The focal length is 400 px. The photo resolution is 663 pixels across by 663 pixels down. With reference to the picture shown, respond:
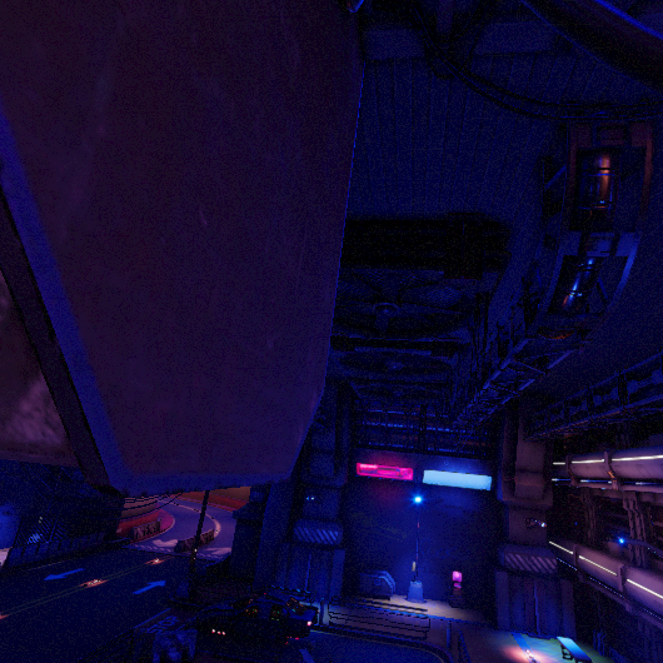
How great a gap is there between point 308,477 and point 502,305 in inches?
753

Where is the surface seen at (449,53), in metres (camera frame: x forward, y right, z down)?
(4.48, 1.39, -3.24)

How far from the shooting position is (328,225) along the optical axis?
351 centimetres

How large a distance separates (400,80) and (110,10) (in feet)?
18.0

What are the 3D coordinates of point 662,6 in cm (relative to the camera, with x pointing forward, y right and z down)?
(389, 349, -342)

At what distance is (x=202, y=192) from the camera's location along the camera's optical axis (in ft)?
4.97

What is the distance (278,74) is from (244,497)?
222 feet

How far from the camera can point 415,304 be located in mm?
10530

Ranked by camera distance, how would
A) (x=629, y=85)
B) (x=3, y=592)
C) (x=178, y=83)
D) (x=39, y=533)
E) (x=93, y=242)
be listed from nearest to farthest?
(x=93, y=242) → (x=178, y=83) → (x=629, y=85) → (x=3, y=592) → (x=39, y=533)

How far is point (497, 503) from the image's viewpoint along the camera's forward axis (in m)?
26.9

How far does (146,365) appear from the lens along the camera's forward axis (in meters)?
1.28

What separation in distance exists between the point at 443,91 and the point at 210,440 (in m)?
5.92

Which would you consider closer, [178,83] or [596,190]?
[178,83]

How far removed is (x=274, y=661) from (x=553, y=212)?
64.3 feet

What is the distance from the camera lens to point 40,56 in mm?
879

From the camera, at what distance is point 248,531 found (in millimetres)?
28140

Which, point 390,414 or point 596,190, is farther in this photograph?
point 390,414

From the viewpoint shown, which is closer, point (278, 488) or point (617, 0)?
point (617, 0)

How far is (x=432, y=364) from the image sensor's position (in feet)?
57.2

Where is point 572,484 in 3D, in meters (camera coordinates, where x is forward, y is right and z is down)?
(22.12, 13.75, 8.69)

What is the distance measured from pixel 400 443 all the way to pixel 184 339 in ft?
94.6

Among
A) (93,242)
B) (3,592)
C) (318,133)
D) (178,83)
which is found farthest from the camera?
(3,592)

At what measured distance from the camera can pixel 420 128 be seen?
6.26m
